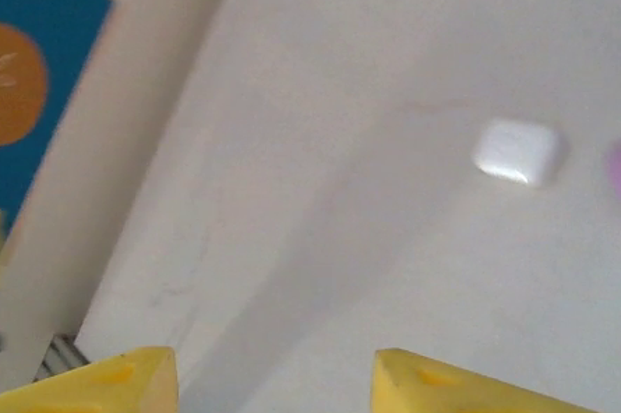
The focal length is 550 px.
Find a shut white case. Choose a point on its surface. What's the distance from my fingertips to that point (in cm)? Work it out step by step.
Where the fingertips would meet: pixel (274, 373), depth ≈ 9.4 cm
Shut white case: pixel (517, 151), depth ≈ 40.4 cm
Ahead = object depth - fingertip depth = 40.4 - 9.4 = 31.0 cm
Right of the fingertips ≈ 18.4 cm
Down from the fingertips ≈ -5.3 cm
Straight-line distance = √(ahead² + right² + down²) = √(31.0² + 18.4² + (-5.3)²) = 36.4 cm
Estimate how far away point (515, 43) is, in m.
0.46
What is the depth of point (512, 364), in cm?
37.2
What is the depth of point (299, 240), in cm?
55.1
